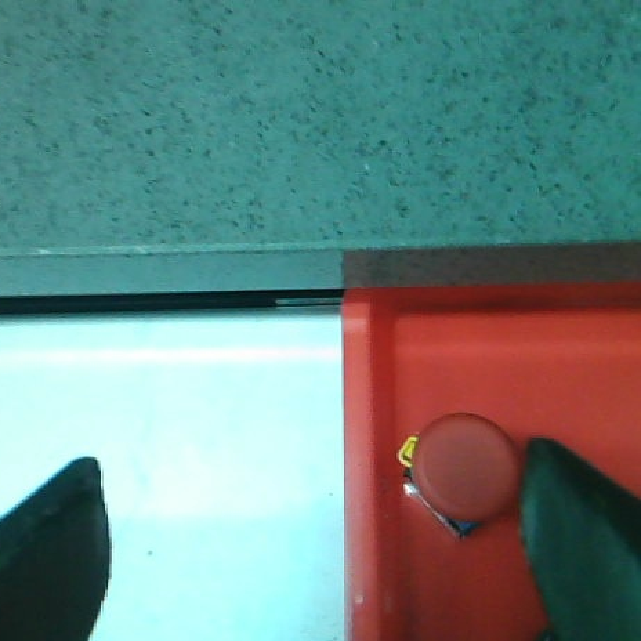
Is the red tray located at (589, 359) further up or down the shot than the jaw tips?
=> up
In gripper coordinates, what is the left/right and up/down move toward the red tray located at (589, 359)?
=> 12.9 cm to the right, 6.2 cm down
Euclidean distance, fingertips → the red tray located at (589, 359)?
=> 24.6 cm
